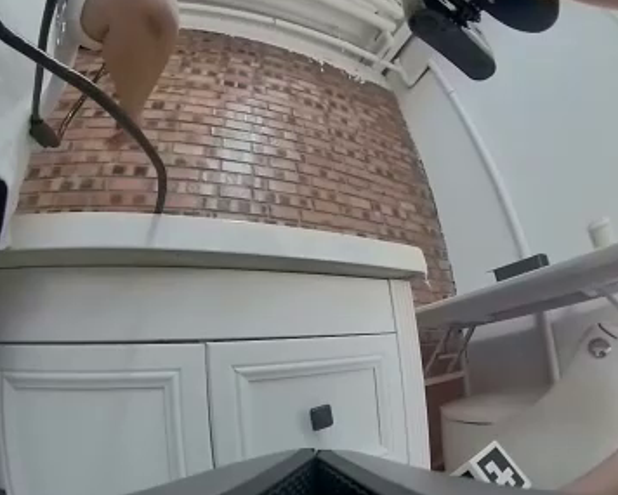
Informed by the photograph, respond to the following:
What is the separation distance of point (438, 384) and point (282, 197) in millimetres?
944

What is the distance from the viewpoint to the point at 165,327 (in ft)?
0.91

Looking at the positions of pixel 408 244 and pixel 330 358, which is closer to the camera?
pixel 330 358

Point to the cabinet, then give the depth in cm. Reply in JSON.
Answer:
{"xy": [96, 435], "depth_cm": 19.0}

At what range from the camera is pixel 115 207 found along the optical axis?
29.44 inches

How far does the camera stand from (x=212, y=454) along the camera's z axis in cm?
22.8

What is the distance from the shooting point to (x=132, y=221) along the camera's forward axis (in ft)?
0.91

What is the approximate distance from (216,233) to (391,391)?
341 mm

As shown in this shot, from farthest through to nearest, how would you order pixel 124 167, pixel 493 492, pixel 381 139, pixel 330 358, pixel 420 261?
pixel 381 139 > pixel 124 167 > pixel 420 261 > pixel 330 358 > pixel 493 492

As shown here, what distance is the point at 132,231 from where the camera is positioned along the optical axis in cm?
27.2

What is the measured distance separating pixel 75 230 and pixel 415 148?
5.796ft

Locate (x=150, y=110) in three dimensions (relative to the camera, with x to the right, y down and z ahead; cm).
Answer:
(-62.4, -58.8, 96.9)

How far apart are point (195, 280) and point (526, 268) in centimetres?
80.4

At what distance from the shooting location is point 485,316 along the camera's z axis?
0.75 metres

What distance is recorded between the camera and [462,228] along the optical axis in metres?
1.28

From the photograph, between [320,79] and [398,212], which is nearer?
[398,212]

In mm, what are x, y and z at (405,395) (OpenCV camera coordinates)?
(158, 228, 357)

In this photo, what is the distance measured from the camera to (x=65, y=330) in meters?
0.23
